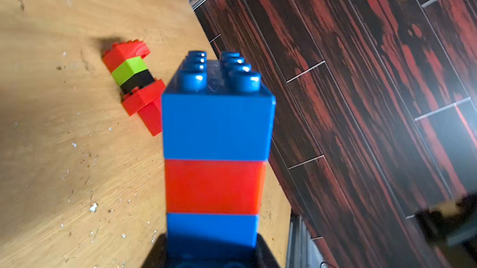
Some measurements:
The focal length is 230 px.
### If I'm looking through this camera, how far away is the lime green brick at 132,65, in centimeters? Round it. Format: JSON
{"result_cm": 30}

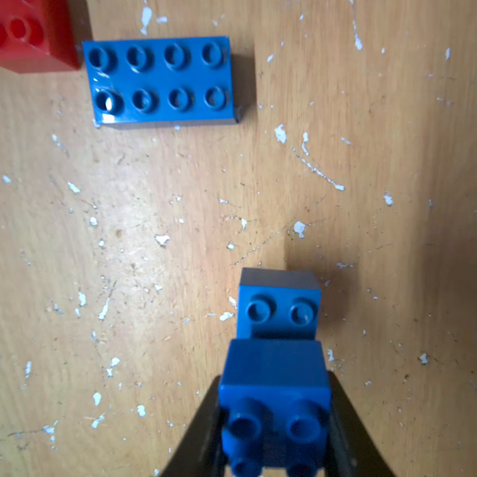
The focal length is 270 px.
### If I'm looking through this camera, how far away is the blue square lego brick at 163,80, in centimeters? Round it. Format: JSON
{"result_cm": 12}

